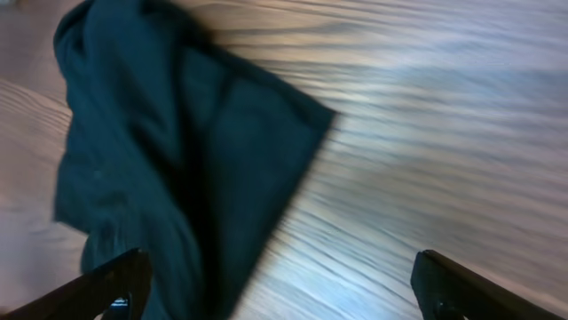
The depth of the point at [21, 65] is 354 millimeters.
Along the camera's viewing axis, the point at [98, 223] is 298 millimeters out.
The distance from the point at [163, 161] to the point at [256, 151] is 78 millimeters.
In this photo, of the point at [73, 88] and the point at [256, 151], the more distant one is the point at [73, 88].
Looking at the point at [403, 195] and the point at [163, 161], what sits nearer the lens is the point at [403, 195].
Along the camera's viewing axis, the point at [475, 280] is 69 millimeters out.
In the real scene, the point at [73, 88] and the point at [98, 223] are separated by 137 millimeters, point to point.
